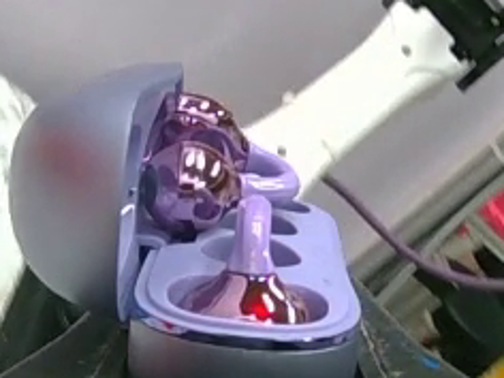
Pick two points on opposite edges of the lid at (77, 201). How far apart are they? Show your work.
Real size ~ 2.5 cm
Edges: (56, 291), (108, 73)
Size in the image = sqrt((108 - 56)**2 + (291 - 73)**2) = 224 px
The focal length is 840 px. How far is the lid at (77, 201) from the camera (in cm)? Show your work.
Distance = focal length * real size / size in the image = 840 * 2.5 / 224 = 9.4 cm
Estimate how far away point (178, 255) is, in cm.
10.4
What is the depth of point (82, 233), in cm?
8.8
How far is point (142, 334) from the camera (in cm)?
9.2
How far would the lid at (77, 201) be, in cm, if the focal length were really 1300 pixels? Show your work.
Distance = focal length * real size / size in the image = 1300 * 2.5 / 224 = 14.5 cm
